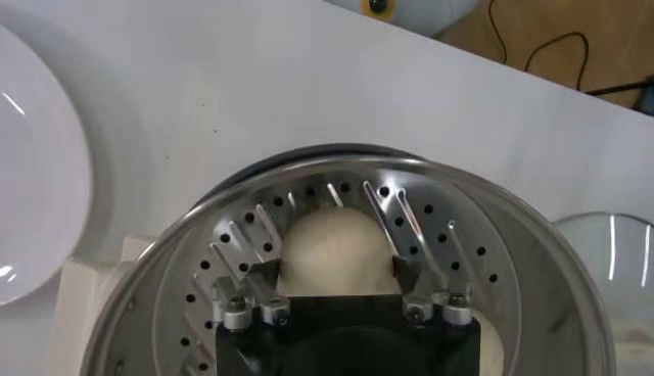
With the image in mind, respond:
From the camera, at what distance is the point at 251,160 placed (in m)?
0.37

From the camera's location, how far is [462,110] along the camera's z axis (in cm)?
37.7

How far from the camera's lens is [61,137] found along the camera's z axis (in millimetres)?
337

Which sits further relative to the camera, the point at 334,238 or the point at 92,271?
the point at 334,238

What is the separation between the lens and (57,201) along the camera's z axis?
353mm

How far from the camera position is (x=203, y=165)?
0.37 m

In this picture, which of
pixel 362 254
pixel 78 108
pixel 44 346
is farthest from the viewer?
pixel 44 346

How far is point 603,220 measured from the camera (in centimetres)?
41.7

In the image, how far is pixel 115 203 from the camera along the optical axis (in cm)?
36.8

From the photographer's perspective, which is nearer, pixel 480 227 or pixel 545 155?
pixel 480 227

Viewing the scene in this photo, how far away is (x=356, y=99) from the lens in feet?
1.20

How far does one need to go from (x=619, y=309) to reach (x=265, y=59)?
0.55 meters

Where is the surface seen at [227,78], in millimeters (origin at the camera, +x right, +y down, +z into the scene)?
(-107, -121, 351)

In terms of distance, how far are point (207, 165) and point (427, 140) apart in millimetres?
246

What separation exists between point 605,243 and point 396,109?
0.32 meters

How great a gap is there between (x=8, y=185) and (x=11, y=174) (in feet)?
0.04

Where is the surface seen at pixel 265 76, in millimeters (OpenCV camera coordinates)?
(-68, -124, 354)
